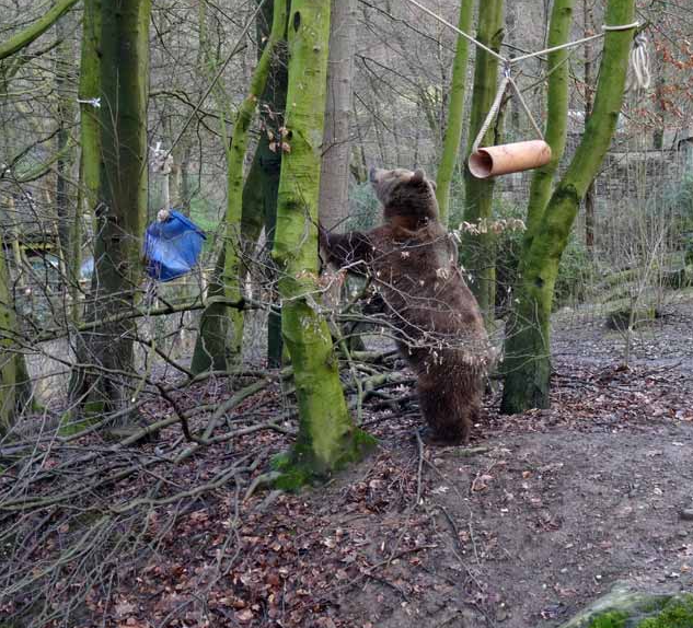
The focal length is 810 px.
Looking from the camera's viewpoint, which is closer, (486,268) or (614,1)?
(614,1)

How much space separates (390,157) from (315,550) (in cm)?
1677

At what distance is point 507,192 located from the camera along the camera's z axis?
13.6 meters

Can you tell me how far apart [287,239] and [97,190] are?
8.39 ft

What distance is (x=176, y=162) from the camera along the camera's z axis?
31.7 ft

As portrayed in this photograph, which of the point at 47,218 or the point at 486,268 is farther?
the point at 486,268

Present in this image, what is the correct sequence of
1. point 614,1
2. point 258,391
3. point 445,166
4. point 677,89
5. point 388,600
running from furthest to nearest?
point 677,89, point 445,166, point 258,391, point 614,1, point 388,600

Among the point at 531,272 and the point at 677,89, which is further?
the point at 677,89

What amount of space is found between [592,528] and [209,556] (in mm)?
2342

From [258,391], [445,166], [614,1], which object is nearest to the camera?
[614,1]

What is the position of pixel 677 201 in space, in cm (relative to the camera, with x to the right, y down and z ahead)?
(565, -192, 1359)

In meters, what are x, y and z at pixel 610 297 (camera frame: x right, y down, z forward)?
(3.82, -0.25, 11.56)

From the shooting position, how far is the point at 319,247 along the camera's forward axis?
5719 millimetres

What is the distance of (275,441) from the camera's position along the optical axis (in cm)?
616

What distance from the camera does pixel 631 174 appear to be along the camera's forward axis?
41.0 feet

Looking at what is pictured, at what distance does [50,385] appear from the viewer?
19.9 ft

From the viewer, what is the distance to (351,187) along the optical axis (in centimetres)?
1667

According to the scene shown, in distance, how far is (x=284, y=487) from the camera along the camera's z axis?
210 inches

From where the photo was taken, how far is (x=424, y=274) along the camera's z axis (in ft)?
19.4

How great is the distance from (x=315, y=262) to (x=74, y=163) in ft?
29.8

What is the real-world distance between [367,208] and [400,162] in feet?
20.5

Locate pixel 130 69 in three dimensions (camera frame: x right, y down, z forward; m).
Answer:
(-1.69, -1.92, 6.37)

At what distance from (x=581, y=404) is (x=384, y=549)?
2348 mm
